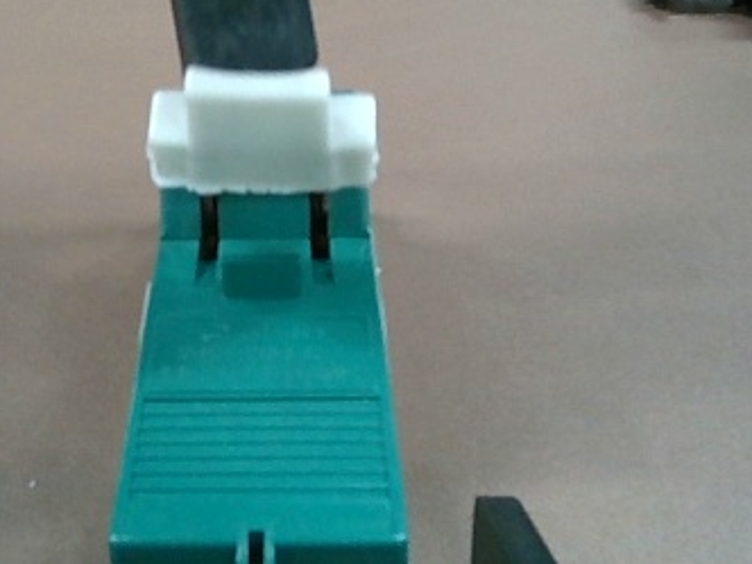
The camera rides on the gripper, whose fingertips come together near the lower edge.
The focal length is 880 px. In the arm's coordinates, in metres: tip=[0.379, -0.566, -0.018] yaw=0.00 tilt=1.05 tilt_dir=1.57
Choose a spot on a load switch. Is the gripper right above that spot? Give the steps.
Load switch: at (261, 413)
Going straight down, the gripper lands at: (210, 547)
Error right in the image ≈ 0.011 m
Error up in the image ≈ -0.002 m
Image right, in the arm's axes = (cos(yaw), sin(yaw)) = (cos(0.00), sin(0.00)) = (1.000, 0.000)
Image up, in the arm's axes = (-sin(yaw), cos(yaw)) = (0.000, 1.000)
Move = error right × image right + error up × image up = 0.011 × (1.000, 0.000) + (-0.002) × (0.000, 1.000) = (0.011, -0.002) m
New position = tip + move = (0.379, -0.566) + (0.011, -0.002) = (0.390, -0.568) m
Length of the move = √(0.011² + (-0.002)²) = 0.011 m
Lined up (within 0.02 m)? 0.011 < 0.02, so yes
